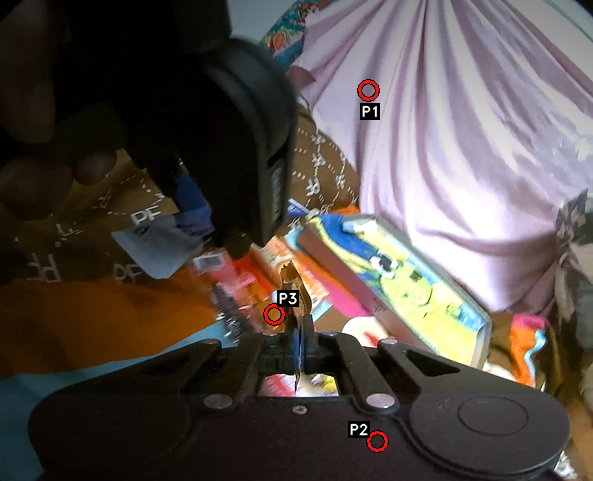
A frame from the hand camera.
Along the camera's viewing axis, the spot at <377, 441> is 44 millimeters out.
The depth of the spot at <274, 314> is 309 millimeters.
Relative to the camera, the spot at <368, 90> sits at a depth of 585 millimeters.
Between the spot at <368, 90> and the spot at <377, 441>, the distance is 718 millimeters.
